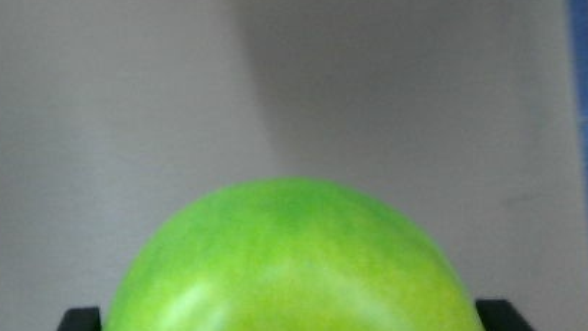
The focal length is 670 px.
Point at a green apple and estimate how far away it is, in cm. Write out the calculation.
Position in the image: (286, 305)
Opposite edges: (112, 303), (472, 303)
Span in the image = 472 − 112 = 360 px
Physical span ≈ 7.6 cm
Depth = focal length × physical span ÷ span in the image = 670 × 7.6 ÷ 360 = 14.1 cm
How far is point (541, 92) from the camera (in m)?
0.255
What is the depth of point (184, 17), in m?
0.246
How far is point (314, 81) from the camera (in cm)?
25.2
